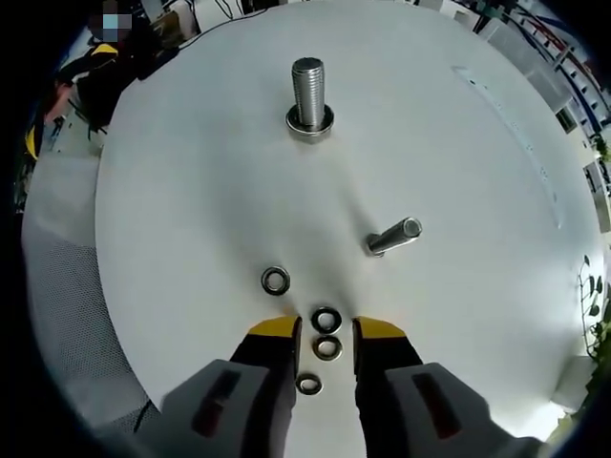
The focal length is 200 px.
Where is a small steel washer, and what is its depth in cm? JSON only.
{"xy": [277, 291], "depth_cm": 13.1}
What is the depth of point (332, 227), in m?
0.139
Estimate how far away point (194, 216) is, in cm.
14.3
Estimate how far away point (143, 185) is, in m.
0.153
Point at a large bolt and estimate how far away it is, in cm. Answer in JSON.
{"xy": [310, 116], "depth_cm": 12.6}
